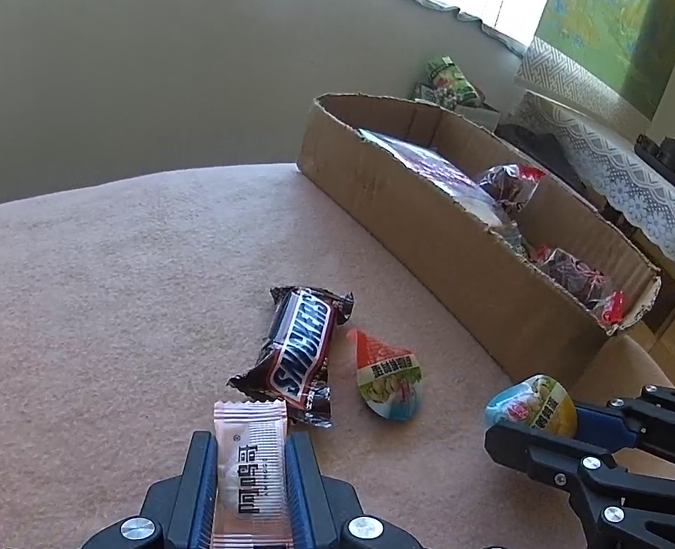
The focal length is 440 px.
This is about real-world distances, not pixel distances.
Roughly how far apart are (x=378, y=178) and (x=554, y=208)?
179mm

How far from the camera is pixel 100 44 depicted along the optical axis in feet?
1.611

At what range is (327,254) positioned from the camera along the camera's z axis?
10.48 inches

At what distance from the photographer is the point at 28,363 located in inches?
5.90

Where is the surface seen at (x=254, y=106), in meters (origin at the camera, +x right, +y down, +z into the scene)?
(-0.131, -0.294, 0.714)

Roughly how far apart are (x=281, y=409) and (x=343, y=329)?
9.8cm

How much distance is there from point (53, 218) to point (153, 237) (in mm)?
68

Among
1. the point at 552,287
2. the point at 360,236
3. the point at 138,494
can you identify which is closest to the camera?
the point at 138,494

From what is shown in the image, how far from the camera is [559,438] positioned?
0.142 meters

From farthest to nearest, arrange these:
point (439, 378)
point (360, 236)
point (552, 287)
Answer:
point (360, 236), point (439, 378), point (552, 287)

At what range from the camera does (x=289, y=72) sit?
28.05 inches

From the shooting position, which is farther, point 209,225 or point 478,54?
point 478,54

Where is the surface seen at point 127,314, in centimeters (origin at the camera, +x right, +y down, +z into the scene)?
(-9.8, 1.7, 18.9)

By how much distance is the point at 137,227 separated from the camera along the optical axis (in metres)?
0.239

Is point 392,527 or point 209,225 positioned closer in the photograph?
point 392,527

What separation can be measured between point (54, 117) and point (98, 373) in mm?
537

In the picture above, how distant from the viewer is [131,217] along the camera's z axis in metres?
0.244

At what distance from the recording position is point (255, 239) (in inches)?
10.11

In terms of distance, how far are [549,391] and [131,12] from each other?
0.644 metres

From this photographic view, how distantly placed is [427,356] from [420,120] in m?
0.262

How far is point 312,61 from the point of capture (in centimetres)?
72.4

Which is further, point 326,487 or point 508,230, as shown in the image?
point 508,230

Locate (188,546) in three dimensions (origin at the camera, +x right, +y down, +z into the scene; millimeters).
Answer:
(-26, 51, 67)
